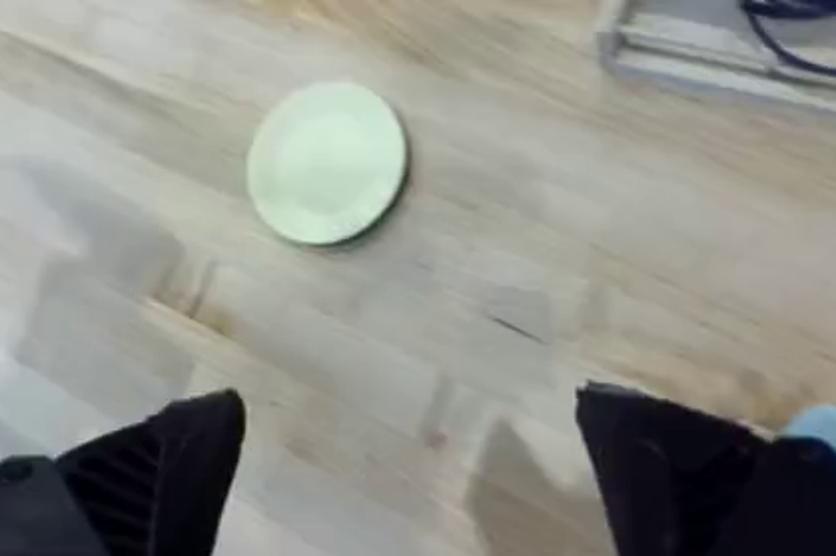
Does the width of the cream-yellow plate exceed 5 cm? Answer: yes
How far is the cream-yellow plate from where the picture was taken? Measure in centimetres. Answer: approximately 49.9 cm
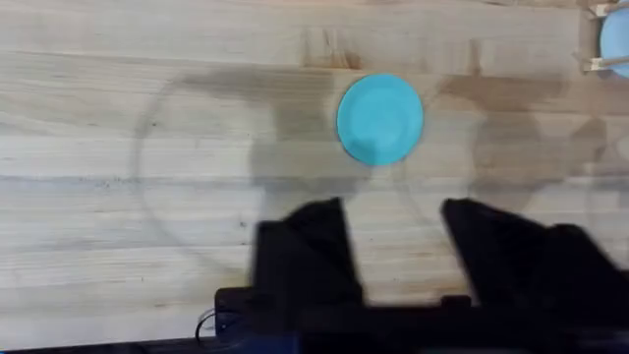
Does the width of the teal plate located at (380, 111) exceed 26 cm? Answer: no
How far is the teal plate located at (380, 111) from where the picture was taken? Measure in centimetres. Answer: approximately 46.0 cm
